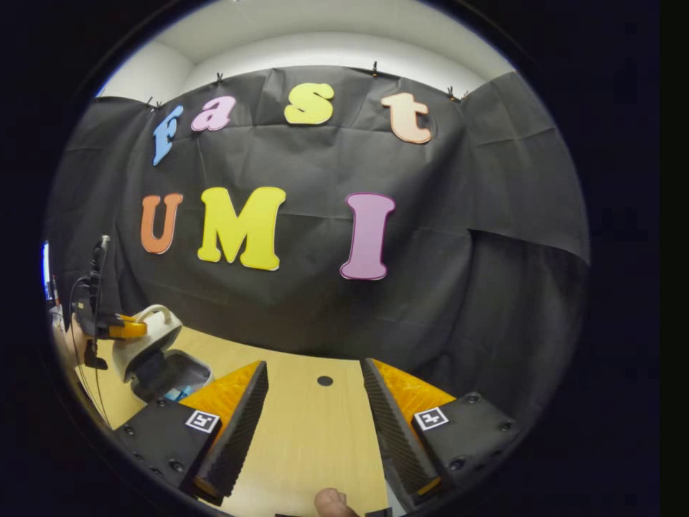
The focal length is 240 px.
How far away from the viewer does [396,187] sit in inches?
29.53

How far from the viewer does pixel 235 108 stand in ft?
2.301

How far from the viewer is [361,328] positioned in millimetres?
812

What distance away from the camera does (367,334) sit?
815mm

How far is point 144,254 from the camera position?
30.41 inches

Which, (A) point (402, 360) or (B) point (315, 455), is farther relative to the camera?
(A) point (402, 360)

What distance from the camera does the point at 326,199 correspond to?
746 millimetres

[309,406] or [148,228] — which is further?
[148,228]

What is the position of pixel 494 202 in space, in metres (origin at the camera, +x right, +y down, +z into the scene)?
(0.564, -0.245, 0.728)

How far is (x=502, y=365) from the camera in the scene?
0.606 m

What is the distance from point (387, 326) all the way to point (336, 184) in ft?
1.911

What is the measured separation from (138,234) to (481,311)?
149.5 centimetres

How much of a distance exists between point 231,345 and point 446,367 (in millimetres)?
904

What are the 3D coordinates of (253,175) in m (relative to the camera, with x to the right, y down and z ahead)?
(-0.300, -0.334, 0.729)

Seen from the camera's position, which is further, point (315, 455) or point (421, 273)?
point (421, 273)

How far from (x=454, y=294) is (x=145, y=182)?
4.733 feet

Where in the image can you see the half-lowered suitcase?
(158, 352)

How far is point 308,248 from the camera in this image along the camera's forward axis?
763 mm
